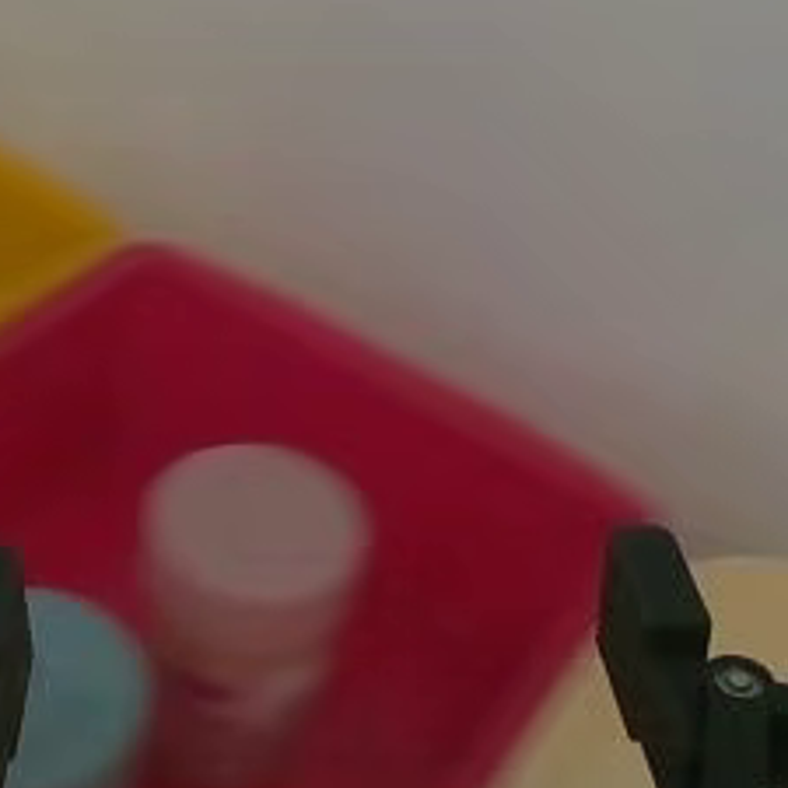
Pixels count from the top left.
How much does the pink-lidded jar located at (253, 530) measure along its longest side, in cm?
around 8.9 centimetres

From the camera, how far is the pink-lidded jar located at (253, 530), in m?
around 0.329 metres

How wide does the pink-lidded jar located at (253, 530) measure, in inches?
around 1.8 inches

